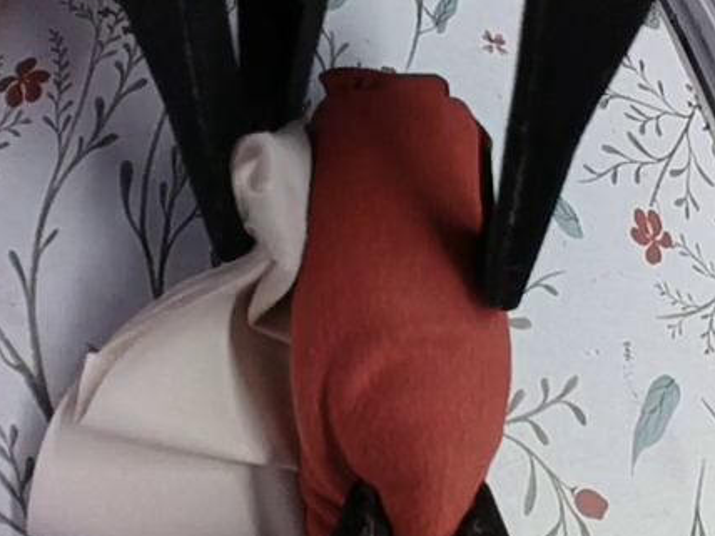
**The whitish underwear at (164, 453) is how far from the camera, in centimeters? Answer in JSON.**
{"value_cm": 10.2}

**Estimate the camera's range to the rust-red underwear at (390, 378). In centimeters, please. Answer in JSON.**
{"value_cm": 8.6}

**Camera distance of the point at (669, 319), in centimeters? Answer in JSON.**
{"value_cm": 15.2}

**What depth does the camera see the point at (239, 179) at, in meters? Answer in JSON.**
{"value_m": 0.090}

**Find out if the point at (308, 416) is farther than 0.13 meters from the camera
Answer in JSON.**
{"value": false}

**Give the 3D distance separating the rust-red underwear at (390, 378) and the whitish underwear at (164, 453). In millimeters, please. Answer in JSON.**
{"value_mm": 49}

